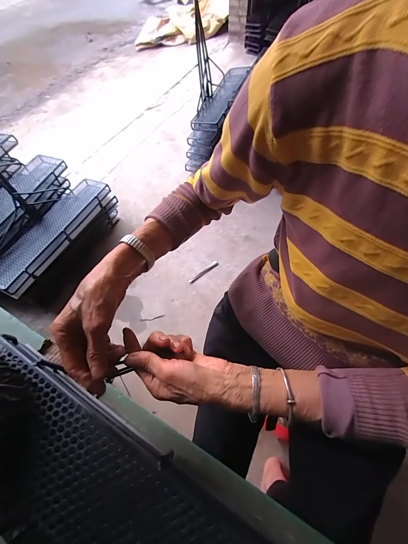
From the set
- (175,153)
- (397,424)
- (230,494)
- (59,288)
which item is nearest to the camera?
(397,424)

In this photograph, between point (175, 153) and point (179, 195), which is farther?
point (175, 153)

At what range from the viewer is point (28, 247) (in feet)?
3.323

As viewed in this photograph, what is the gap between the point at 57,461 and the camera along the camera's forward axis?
30.5 cm

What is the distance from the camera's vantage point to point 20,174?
1215mm

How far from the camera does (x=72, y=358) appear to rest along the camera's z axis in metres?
0.289

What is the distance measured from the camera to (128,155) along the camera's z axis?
1.687 meters

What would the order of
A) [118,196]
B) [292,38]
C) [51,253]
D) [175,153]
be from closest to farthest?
[292,38]
[51,253]
[118,196]
[175,153]

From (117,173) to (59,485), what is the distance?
1662mm

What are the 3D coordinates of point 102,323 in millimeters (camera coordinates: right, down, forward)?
(-116, 59, 287)

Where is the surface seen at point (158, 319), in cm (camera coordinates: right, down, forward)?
(-20.1, 20.6, 110.0)

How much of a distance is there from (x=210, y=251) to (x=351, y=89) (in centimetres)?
112.0

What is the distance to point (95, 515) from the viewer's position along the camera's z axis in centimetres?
27.9

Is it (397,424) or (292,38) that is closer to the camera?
(292,38)

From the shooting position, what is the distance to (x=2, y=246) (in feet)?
3.374

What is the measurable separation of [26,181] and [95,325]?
51.98 inches

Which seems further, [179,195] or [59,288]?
[59,288]

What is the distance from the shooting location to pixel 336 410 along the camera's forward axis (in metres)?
0.255

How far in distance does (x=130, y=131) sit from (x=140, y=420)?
197.0 centimetres

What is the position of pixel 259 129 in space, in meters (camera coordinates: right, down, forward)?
(0.046, -0.119, 0.209)

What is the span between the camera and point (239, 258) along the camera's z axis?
124.6 centimetres

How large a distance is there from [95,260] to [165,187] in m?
0.639

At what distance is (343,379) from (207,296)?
870 millimetres
